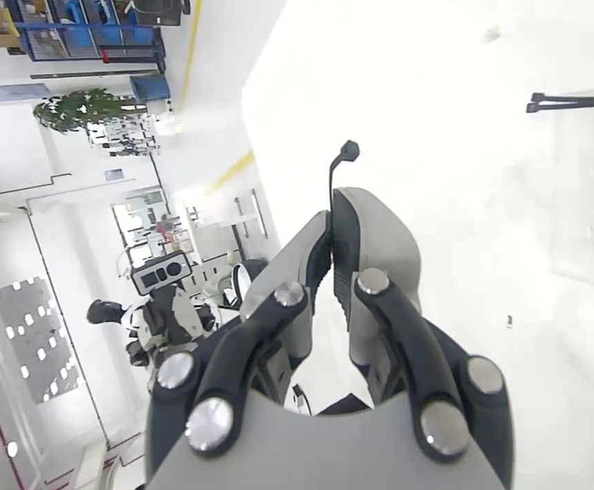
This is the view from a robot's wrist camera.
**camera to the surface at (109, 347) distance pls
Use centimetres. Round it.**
641 centimetres

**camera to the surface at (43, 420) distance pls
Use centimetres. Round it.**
614 centimetres

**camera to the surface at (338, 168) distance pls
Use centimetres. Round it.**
37 centimetres

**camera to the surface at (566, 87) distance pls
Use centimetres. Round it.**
14 centimetres

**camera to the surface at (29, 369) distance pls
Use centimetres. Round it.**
610 centimetres

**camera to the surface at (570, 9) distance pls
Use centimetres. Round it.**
13 centimetres

